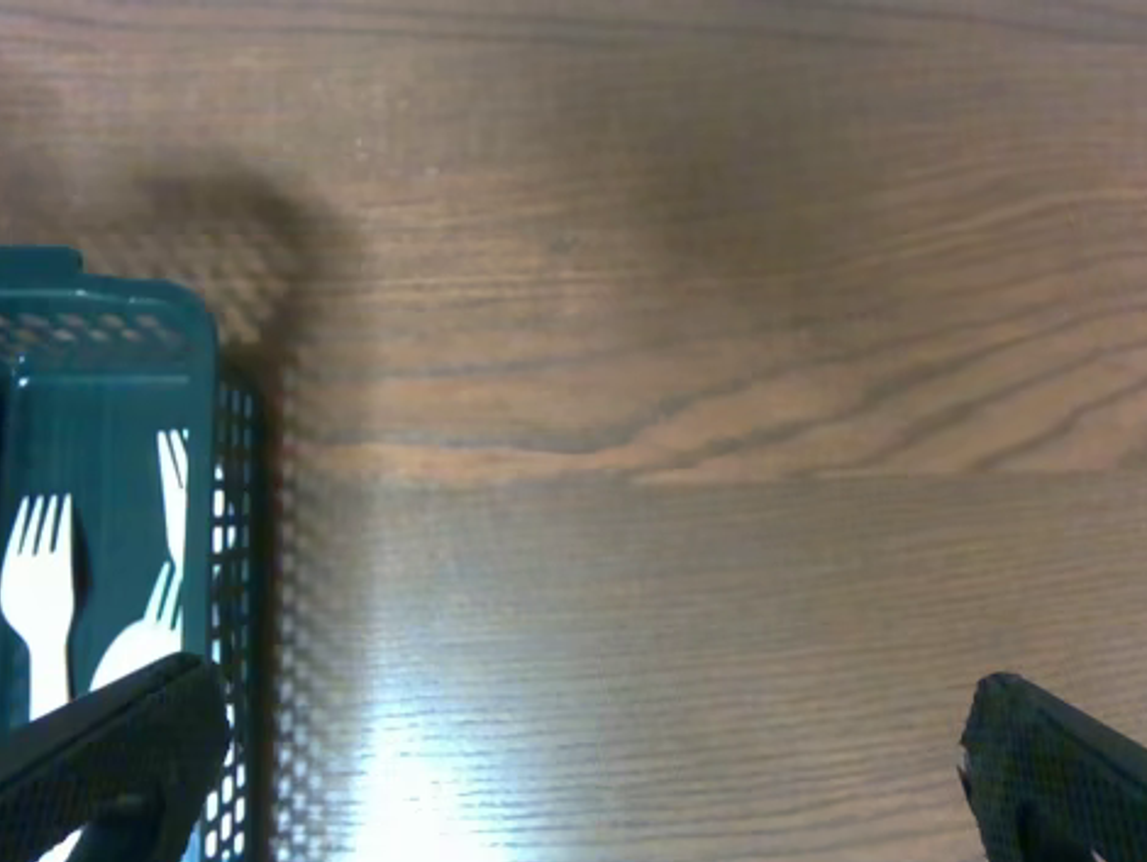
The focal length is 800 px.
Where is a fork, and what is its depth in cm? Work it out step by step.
Pixel: (35, 575)
Edge pixels: (1, 608), (71, 608)
Size in the image = 71 - 1 = 70 px
Physical size: about 2.6 cm
Depth = focal length * physical size / size in the image = 800 * 2.6 / 70 = 29.7 cm
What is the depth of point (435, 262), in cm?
33.0
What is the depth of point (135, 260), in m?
0.324
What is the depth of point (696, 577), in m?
0.323
